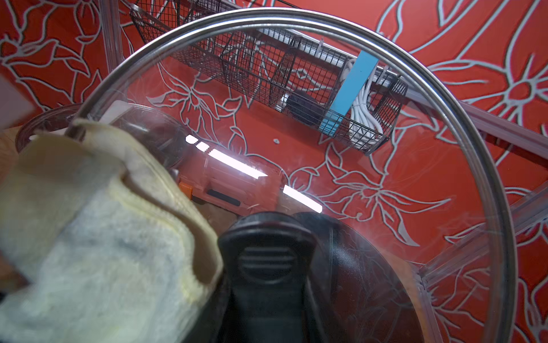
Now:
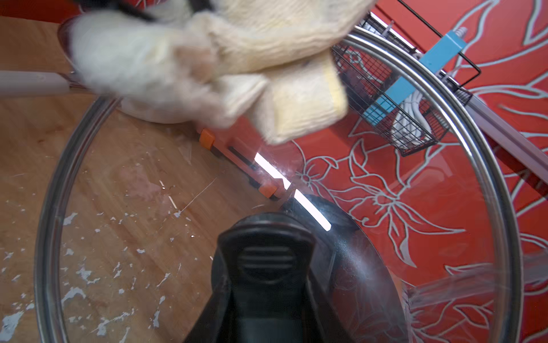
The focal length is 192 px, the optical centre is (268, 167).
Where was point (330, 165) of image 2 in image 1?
[312, 174]
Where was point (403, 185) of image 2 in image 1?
[382, 174]
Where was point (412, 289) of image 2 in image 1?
[423, 267]
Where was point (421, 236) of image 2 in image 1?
[414, 215]
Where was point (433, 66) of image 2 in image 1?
[365, 71]
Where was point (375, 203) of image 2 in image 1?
[363, 197]
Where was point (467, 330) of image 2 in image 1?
[480, 296]
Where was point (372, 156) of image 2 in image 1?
[345, 155]
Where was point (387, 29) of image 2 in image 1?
[320, 44]
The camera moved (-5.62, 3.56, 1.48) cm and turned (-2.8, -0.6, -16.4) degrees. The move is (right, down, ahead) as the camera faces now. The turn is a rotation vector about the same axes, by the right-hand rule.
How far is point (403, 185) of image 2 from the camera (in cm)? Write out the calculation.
Same point in image 1: (382, 174)
Lens distortion: small
Without the rotation = (382, 174) rotated by (2.8, 0.6, 16.4) degrees = (379, 197)
Disparity in x = 379 - 403 = -24 px
Pixels from centre = 379 - 268 = 111 px
Depth = (focal length · move right - pixels from centre · move ahead) / disparity = (192 · (-5.62) - 111 · 1.48) / (-24) = (-1079.04 - 164.28) / (-24) = -1243.32 / (-24) = 51.8 cm
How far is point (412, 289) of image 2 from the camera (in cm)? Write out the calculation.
Same point in image 1: (423, 267)
Lens distortion: small, but non-square pixels can throw off triangulation
Depth by eye ≈ 59.2 cm
